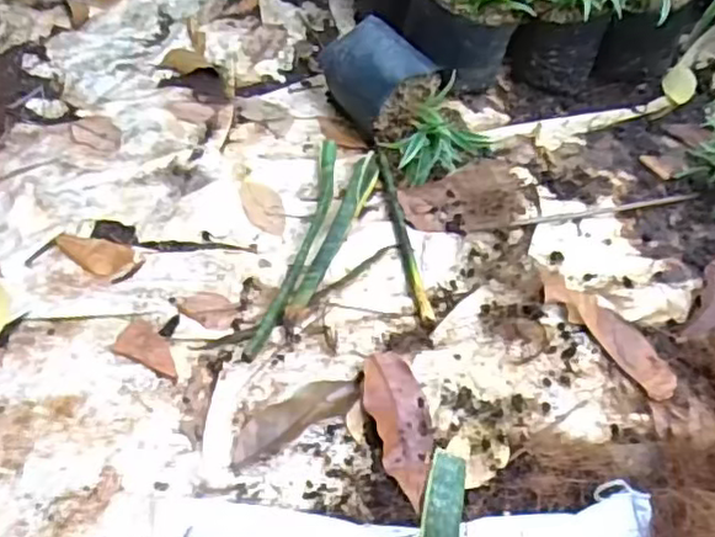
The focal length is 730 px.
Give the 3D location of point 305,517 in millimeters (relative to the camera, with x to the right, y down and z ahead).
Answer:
(-47, 225, 662)

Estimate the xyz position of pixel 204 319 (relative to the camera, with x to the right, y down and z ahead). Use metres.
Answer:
(-0.160, 0.053, 0.767)

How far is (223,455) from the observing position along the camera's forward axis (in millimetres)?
697

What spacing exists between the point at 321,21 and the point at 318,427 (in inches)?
24.58

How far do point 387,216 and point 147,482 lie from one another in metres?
0.400

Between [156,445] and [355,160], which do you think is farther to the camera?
[355,160]

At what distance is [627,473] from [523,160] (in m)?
0.417

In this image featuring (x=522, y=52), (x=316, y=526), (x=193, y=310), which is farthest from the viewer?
(x=522, y=52)

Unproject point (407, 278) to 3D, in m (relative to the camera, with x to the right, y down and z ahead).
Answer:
(0.057, 0.012, 0.825)

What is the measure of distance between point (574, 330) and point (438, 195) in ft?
0.748

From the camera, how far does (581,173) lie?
3.087ft

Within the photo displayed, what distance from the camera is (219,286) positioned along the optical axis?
2.590ft

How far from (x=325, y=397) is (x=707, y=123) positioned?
635mm

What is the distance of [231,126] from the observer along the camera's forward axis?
0.933 metres

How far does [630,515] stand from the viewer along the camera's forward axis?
0.678 m

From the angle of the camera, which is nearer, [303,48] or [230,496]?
[230,496]

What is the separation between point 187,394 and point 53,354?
0.468 ft

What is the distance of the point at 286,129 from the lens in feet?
3.122

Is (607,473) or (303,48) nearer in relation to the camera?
(607,473)

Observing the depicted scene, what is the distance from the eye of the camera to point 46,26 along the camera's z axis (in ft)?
3.365

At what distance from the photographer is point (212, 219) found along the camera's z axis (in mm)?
828

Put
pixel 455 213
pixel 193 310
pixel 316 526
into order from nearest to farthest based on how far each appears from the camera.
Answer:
1. pixel 316 526
2. pixel 193 310
3. pixel 455 213

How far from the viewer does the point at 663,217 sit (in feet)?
2.983
